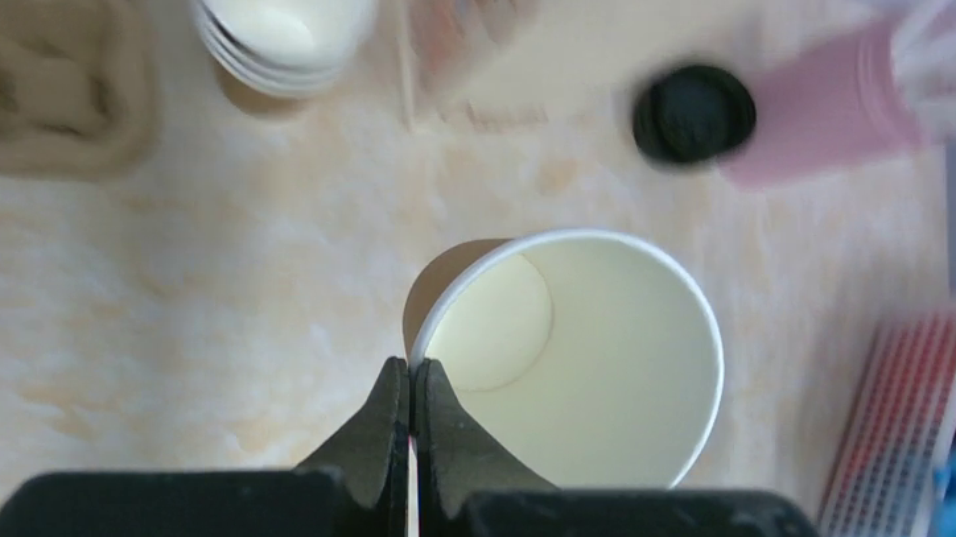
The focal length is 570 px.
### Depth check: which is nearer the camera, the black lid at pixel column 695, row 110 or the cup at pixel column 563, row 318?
Pretty sure it's the cup.

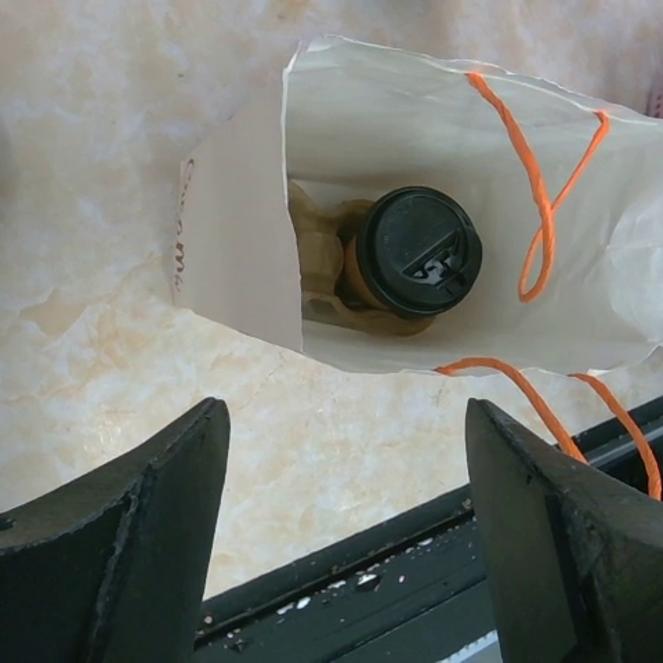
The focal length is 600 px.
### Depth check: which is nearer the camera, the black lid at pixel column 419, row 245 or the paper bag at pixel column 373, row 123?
Pretty sure it's the paper bag.

